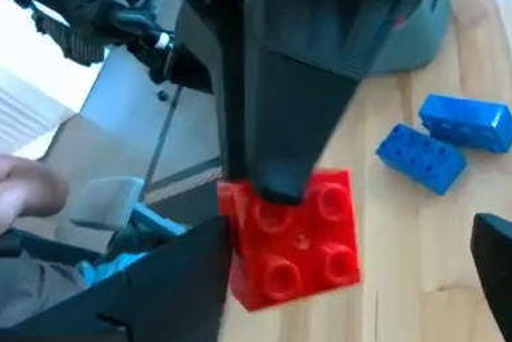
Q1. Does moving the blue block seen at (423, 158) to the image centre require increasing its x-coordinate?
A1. no

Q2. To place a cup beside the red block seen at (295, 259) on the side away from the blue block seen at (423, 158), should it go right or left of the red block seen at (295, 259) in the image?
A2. left

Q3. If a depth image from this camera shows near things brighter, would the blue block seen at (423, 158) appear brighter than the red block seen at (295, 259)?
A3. no

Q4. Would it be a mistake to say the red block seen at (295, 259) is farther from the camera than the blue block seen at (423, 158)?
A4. yes

